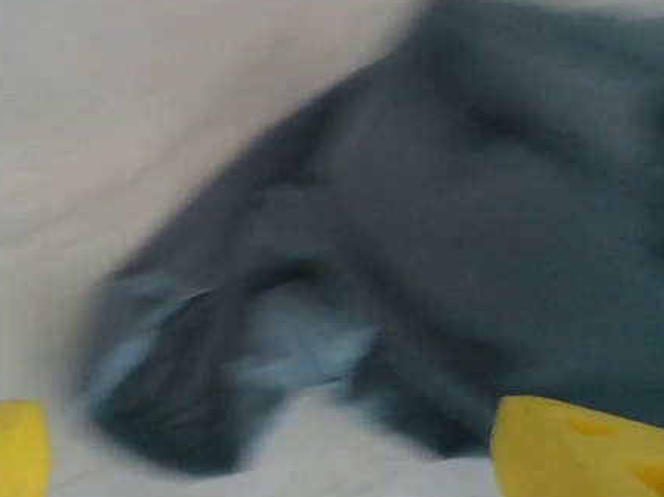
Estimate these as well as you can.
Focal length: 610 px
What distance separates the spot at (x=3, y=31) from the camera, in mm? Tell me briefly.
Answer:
Relative to the camera, the spot at (x=3, y=31) sits at a depth of 245 mm.
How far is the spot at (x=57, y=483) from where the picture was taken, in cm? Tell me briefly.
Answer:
The distance from the camera to the spot at (x=57, y=483) is 24.7 cm.
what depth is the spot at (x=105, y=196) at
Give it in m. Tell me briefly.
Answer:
The z-distance from the camera to the spot at (x=105, y=196) is 0.262 m.
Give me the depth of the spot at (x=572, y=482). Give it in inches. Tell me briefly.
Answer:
The range from the camera to the spot at (x=572, y=482) is 3.1 in.
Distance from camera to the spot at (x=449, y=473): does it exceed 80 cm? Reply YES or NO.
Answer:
NO
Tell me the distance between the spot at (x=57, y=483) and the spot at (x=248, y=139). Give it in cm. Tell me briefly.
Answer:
The distance of the spot at (x=57, y=483) from the spot at (x=248, y=139) is about 17.6 cm.
